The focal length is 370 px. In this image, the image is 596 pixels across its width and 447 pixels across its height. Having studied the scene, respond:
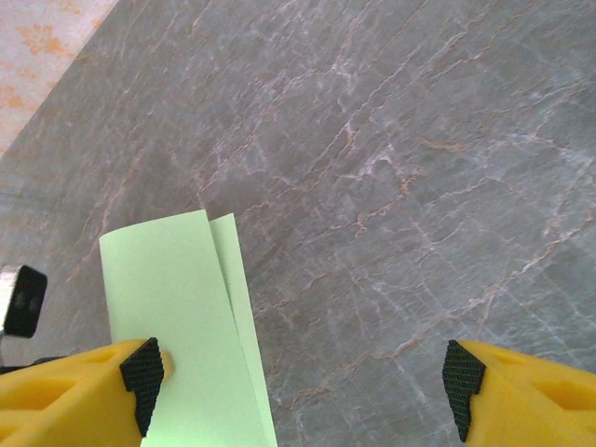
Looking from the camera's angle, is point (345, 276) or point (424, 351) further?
point (345, 276)

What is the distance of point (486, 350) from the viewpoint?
8.3cm

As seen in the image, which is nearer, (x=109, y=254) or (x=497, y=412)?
(x=497, y=412)

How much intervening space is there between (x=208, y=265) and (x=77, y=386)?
0.573 ft

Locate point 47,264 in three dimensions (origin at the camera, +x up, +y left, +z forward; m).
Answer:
(-0.056, 0.326, 0.461)

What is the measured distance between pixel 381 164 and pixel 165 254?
15.1 cm

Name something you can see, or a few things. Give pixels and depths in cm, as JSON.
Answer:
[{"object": "paper", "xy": [182, 308], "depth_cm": 23.5}]

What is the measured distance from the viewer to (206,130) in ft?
0.995

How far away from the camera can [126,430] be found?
0.078m

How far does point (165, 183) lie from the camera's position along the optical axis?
327mm

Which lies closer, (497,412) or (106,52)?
(497,412)

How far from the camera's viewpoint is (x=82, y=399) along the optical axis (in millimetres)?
64

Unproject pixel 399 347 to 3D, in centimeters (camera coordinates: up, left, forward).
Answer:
(-6.4, -4.9, 18.3)

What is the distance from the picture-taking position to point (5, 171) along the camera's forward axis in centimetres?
63.0

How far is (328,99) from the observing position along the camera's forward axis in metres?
0.233

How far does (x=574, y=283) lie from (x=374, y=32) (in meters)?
0.171

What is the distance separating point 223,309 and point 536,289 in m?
0.175

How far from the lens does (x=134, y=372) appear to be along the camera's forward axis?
0.268 feet
